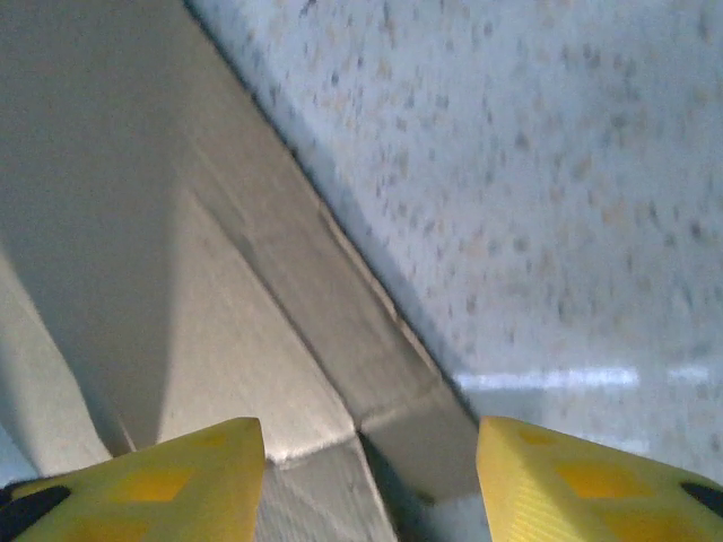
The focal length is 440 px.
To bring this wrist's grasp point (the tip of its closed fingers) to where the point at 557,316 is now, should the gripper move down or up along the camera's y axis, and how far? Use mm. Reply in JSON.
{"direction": "up", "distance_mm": 24}

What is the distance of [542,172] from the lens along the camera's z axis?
10.0cm

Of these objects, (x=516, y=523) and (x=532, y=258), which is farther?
(x=532, y=258)

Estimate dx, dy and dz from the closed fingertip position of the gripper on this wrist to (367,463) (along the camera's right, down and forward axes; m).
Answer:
(0.000, 0.035, 0.069)

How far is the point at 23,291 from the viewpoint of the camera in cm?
25.7

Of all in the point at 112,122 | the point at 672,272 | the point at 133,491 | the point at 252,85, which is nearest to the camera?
the point at 133,491

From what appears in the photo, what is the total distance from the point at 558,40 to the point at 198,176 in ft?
0.39

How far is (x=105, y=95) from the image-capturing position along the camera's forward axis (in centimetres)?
16.3

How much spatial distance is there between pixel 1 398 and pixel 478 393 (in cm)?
38.6

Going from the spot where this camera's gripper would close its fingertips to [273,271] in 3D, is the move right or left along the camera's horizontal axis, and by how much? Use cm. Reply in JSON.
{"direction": "left", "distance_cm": 3.2}

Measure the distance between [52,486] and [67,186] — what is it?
17.4cm

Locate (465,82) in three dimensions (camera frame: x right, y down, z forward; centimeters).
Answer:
(2.4, -4.5, 10.2)

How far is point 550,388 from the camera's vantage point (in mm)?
117

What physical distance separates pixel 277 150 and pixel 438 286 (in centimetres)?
6.3

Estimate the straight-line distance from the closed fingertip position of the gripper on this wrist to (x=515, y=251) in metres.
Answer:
0.06

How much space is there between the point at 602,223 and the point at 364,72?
0.224 ft

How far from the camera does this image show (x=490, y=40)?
0.316ft

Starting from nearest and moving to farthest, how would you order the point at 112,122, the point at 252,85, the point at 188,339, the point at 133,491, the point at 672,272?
the point at 133,491 → the point at 672,272 → the point at 252,85 → the point at 112,122 → the point at 188,339

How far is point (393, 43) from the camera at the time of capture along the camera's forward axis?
10.7 cm

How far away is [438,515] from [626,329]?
0.309 feet

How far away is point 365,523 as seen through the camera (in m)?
0.17

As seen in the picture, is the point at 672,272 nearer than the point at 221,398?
Yes

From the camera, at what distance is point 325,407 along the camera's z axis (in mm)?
163

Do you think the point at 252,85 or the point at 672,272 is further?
the point at 252,85

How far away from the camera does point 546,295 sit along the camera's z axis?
110mm

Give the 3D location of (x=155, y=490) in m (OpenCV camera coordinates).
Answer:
(-0.034, 0.035, 0.071)

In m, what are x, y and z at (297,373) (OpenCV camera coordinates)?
(-0.024, 0.036, 0.164)
